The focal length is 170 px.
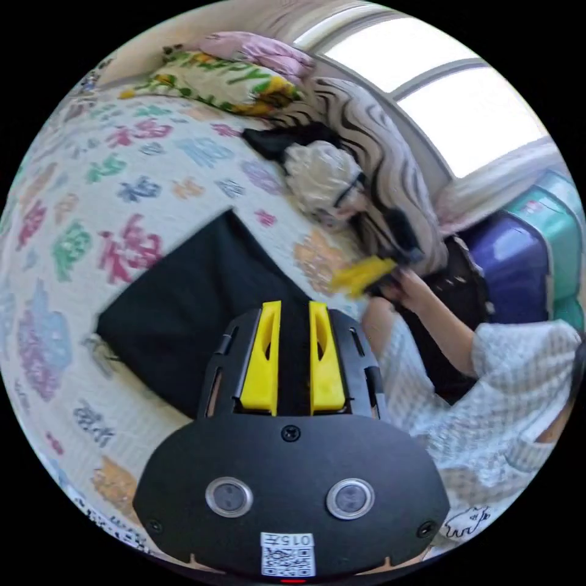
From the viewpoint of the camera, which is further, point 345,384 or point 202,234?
point 202,234

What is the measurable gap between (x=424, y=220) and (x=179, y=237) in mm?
709

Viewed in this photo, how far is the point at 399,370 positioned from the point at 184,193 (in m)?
0.639

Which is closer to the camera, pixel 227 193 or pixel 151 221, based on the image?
pixel 151 221

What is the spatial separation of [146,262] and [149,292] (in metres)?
0.056

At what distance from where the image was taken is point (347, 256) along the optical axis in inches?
20.78

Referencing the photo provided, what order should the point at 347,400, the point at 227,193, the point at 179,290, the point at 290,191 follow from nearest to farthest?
the point at 347,400 < the point at 179,290 < the point at 227,193 < the point at 290,191

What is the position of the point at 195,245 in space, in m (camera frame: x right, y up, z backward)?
(-0.169, 0.091, -0.253)

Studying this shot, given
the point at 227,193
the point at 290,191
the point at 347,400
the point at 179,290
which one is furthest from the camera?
the point at 290,191

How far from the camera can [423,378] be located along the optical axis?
35.1cm

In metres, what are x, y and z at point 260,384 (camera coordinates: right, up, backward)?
(-0.015, -0.036, -0.067)

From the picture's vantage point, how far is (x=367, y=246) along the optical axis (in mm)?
576

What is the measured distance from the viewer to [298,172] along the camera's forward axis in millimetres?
427

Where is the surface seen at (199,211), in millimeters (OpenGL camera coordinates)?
(-188, 172, -280)

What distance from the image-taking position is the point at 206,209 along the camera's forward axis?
0.290 metres

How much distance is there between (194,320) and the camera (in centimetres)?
21.7

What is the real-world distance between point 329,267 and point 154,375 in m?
0.442

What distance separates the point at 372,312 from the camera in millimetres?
496

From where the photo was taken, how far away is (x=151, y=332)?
175 mm

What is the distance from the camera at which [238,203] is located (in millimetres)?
341

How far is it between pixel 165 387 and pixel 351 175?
2.141ft

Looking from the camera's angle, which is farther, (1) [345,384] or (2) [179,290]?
(2) [179,290]

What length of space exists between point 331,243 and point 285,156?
0.346 meters
